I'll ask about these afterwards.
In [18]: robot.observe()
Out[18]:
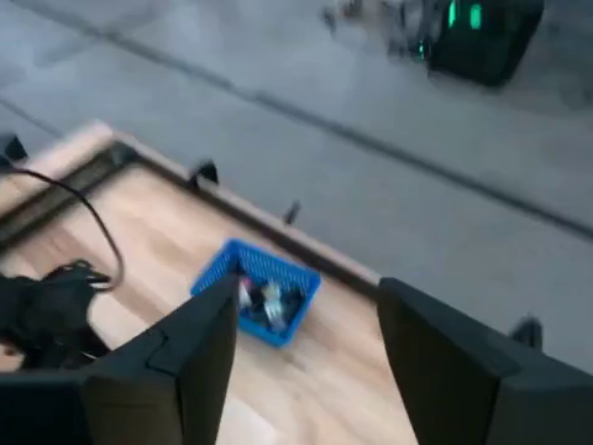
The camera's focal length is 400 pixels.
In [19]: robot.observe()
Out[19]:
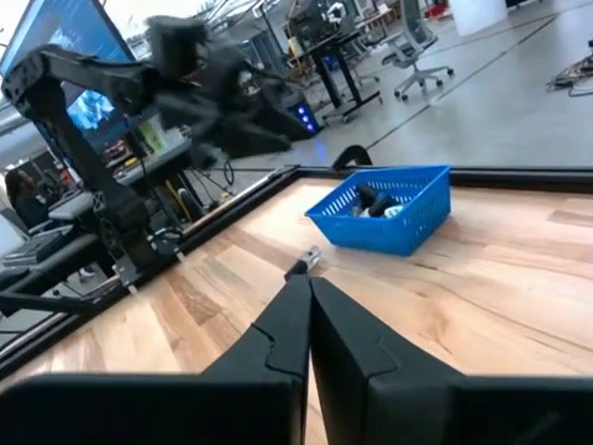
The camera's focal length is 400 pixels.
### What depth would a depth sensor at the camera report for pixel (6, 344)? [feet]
2.4 ft

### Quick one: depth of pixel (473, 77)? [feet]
12.7 ft

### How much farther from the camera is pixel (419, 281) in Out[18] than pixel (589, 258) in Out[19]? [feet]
4.5 ft

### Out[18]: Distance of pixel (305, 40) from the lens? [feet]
10.1 ft

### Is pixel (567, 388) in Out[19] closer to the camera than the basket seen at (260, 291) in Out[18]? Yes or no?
Yes

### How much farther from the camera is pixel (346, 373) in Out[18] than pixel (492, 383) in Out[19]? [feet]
1.6 ft

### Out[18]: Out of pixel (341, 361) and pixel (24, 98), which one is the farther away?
Pixel (24, 98)

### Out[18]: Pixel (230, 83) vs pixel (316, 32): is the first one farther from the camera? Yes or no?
No

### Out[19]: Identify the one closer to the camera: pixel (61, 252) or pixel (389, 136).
Pixel (61, 252)

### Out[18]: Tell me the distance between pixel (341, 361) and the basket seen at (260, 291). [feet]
0.5 ft

